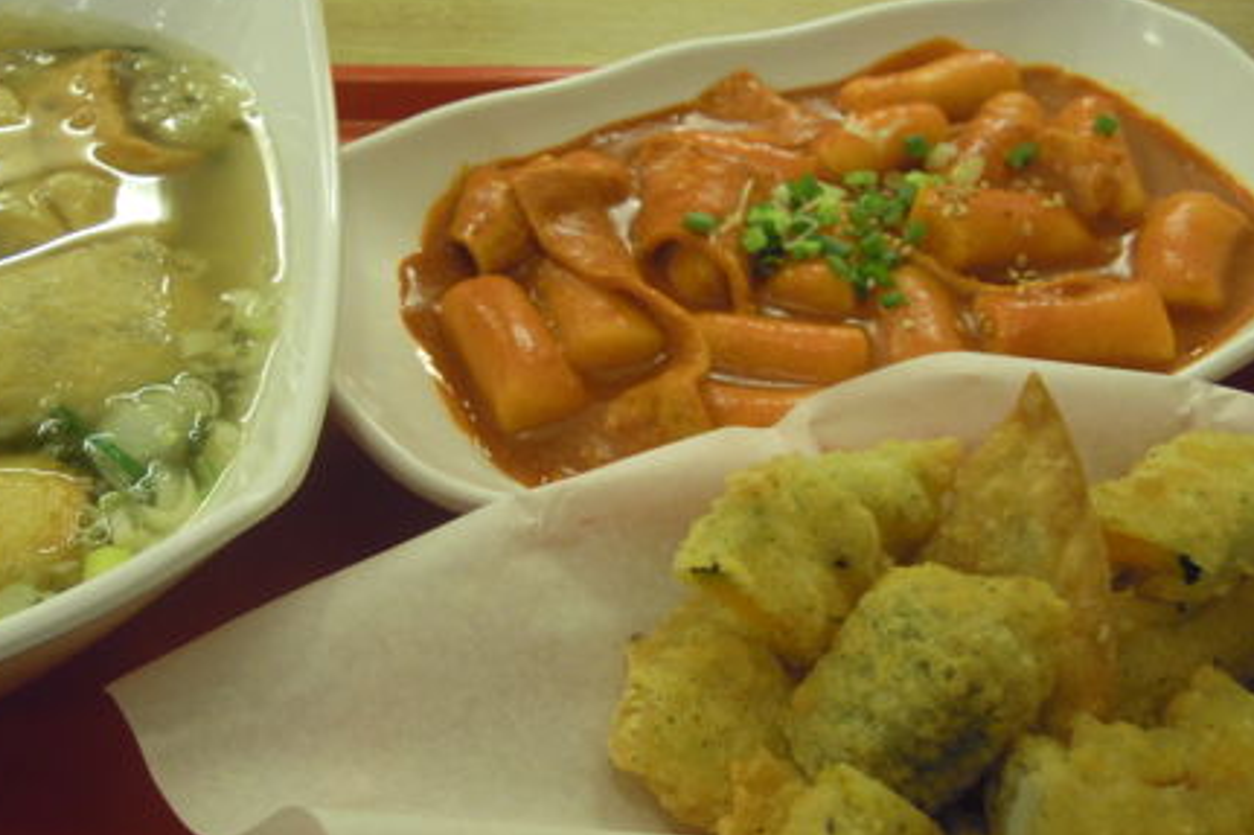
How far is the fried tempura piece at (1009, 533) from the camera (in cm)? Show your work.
Edge pixels: (1000, 420), (1097, 713)
Physical span ≈ 5.7 cm
Span in pixels = √((1097 - 1000)² + (713 - 420)²) = 309 px
Focal length ≈ 1530 px
Distance from the camera = focal length · physical span / span in pixels = 1530 · 5.7 / 309 = 28.2 cm
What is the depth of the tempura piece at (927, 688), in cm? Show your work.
Edge pixels: (1005, 576), (928, 813)
Physical span ≈ 4.1 cm
Span in pixels = √((1005 - 928)² + (813 - 576)²) = 249 px
Distance from the camera = focal length · physical span / span in pixels = 1530 · 4.1 / 249 = 25.2 cm
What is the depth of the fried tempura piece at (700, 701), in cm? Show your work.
Edge pixels: (757, 637), (629, 781)
Physical span ≈ 3.4 cm
Span in pixels = √((757 - 629)² + (781 - 637)²) = 193 px
Distance from the camera = focal length · physical span / span in pixels = 1530 · 3.4 / 193 = 27.0 cm
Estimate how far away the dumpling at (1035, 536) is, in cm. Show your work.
Edge pixels: (994, 425), (1100, 714)
Physical span ≈ 5.7 cm
Span in pixels = √((1100 - 994)² + (714 - 425)²) = 308 px
Distance from the camera = focal length · physical span / span in pixels = 1530 · 5.7 / 308 = 28.3 cm
